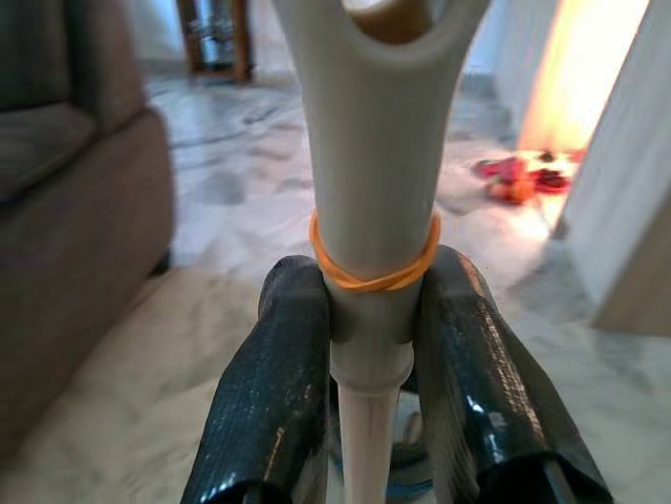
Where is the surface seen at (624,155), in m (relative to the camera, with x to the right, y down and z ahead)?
(0.690, -0.225, 1.025)

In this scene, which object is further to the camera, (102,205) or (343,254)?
(102,205)

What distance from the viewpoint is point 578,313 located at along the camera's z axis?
3.666 feet

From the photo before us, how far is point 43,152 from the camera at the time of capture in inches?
30.35

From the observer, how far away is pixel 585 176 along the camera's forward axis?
1.217 metres

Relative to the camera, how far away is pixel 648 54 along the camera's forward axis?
976 mm

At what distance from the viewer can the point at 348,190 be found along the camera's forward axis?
0.065 meters

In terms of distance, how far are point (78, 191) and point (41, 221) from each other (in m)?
0.081

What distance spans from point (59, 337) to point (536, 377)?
3.003ft

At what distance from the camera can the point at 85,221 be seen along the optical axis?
812mm

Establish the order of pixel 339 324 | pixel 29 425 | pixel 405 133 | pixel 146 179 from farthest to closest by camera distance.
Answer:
pixel 146 179, pixel 29 425, pixel 339 324, pixel 405 133

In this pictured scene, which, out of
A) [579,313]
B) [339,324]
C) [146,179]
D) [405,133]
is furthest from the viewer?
[579,313]

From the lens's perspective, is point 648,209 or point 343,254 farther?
point 648,209

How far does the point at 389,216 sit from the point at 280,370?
28 mm

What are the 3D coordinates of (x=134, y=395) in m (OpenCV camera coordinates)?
(-0.429, 0.308, 0.903)

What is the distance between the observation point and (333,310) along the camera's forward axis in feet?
0.276

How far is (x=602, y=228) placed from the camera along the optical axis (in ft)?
3.581

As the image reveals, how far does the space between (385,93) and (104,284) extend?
94.3 centimetres

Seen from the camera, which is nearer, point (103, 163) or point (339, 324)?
point (339, 324)

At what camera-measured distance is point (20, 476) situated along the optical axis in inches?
31.41

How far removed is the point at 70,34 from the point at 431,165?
0.979 m

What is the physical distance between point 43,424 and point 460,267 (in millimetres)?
1047

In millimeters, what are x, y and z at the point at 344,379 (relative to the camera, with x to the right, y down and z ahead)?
(2, 32, 105)
